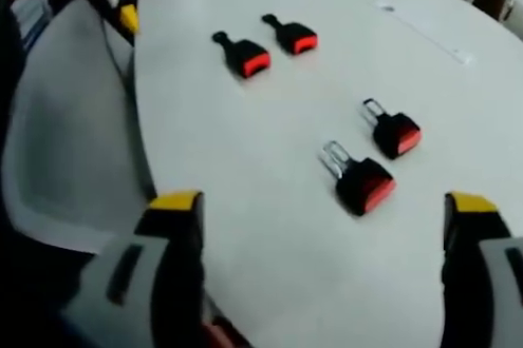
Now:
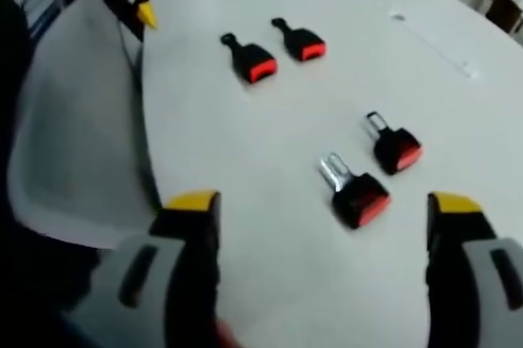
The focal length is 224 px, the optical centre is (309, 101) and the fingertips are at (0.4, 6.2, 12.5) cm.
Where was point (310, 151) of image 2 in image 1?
[308, 140]
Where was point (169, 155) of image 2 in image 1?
[164, 154]
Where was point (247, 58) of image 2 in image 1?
[240, 54]
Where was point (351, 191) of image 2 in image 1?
[353, 177]
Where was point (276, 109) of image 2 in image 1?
[272, 101]
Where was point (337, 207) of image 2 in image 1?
[341, 194]
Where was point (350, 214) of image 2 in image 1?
[354, 201]
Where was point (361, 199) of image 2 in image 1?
[365, 186]
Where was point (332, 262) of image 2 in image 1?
[339, 252]
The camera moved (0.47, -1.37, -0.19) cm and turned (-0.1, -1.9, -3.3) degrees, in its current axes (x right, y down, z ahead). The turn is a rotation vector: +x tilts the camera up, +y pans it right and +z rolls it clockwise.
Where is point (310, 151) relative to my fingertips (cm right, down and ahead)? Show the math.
In image 1: (308, 140)
Lens distortion: small
Without the rotation = (308, 140) rotated by (0.1, 1.9, 3.3) degrees = (313, 140)
Shift in y = 140 - 151 = -11 px
Pixels from centre = 140 - 101 = 39 px
Depth = (focal length * move down - pixels from centre * move ahead) / shift = (224 * (-1.37) - 39 * (-0.19)) / (-11) = (-306.88 - (-7.41)) / (-11) = -299.47 / (-11) = 27.2 cm
Right of the camera ≈ 0.0 cm
Down from the camera ≈ 6.2 cm
Offset = (right, down, depth) - fingertips = (0.0, 6.2, 27.2) - (0.4, 6.2, 12.5) = (-0.4, 0.0, 14.7) cm
Between the fingers? no
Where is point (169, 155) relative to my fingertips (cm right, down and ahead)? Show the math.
In image 1: (164, 154)
Lens distortion: too large to triangulate
Depth by eye ≈ 24.0 cm
Right of the camera ≈ -18.0 cm
Down from the camera ≈ 7.0 cm
Offset = (right, down, depth) - fingertips = (-18.0, 7.0, 24.0) - (0.4, 6.2, 12.5) = (-18.4, 0.8, 11.5) cm
Between the fingers? no
